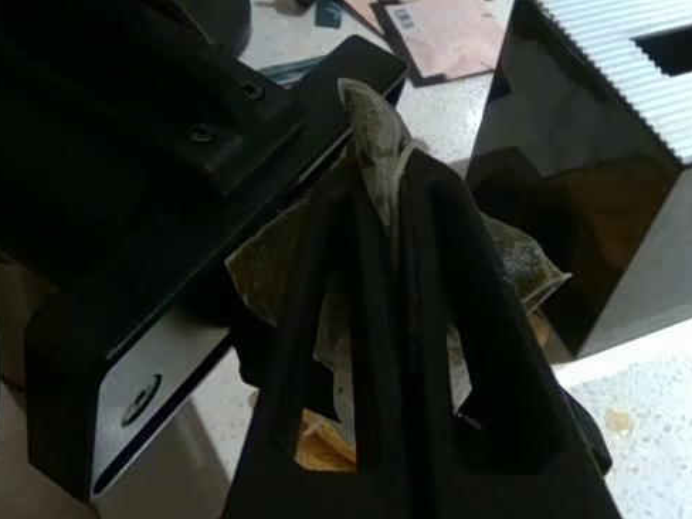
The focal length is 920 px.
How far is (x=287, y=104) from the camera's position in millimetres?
192

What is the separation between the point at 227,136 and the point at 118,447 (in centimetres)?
6.6

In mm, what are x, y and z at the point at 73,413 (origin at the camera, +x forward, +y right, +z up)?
(166, -50, -28)

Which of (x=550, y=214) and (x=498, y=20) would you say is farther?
(x=498, y=20)

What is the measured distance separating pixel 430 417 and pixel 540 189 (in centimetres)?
41.1

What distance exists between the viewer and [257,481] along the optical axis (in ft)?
0.264

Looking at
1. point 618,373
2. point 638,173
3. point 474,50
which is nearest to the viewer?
point 638,173

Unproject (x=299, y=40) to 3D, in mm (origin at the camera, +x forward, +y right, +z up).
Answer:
(643, -35, 157)

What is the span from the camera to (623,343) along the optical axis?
1.683 ft

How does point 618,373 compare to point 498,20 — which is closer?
point 618,373

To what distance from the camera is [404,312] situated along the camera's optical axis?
0.101 meters

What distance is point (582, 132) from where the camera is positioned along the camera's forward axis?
44.2cm

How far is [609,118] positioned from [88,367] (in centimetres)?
32.5

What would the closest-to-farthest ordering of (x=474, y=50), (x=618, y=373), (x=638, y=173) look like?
(x=638, y=173) → (x=618, y=373) → (x=474, y=50)

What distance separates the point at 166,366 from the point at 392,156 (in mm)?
84

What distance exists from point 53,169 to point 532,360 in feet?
0.409

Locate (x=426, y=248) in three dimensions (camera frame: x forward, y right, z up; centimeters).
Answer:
(10.6, 0.9, 0.1)

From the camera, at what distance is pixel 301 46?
0.639m

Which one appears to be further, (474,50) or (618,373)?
(474,50)

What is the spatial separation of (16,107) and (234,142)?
0.050 metres

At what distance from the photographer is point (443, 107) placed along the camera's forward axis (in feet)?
2.045

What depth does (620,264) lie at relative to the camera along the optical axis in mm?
444

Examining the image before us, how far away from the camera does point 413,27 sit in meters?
0.661
